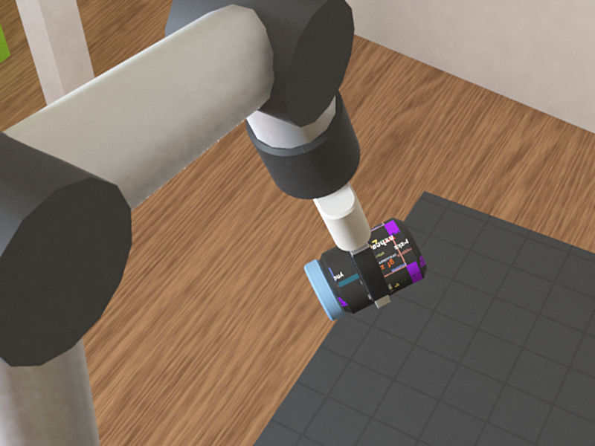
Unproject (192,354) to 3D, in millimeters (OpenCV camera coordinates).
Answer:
(-262, 328, 2203)

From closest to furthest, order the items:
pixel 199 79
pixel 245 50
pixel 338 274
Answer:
pixel 199 79 → pixel 245 50 → pixel 338 274

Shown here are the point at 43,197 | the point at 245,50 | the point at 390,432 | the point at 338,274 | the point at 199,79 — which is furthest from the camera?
the point at 390,432

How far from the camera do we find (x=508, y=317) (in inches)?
44.08

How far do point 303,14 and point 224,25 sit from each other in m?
0.044

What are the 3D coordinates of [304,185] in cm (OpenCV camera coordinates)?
(0.5, -2.5, 60.1)

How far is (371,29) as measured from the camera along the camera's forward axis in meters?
3.050

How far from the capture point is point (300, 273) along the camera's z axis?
7.784 feet

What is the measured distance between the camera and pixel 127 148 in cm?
37.7

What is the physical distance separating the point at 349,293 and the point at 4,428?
41.9 centimetres

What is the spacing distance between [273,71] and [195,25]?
0.160 ft

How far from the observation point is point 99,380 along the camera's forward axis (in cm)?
216.0

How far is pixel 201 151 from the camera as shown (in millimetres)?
435

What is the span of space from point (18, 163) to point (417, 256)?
0.488 metres

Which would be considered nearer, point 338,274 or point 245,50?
point 245,50

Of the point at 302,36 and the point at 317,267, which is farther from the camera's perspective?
the point at 317,267

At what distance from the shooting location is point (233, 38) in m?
0.460

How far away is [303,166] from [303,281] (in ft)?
5.856

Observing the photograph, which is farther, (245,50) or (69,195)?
(245,50)

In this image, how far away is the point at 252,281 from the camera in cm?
236.0

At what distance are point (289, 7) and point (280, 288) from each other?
188.1cm

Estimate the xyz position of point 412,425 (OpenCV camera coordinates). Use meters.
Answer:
(0.132, 0.233, 1.019)

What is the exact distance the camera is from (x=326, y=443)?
1.006 m
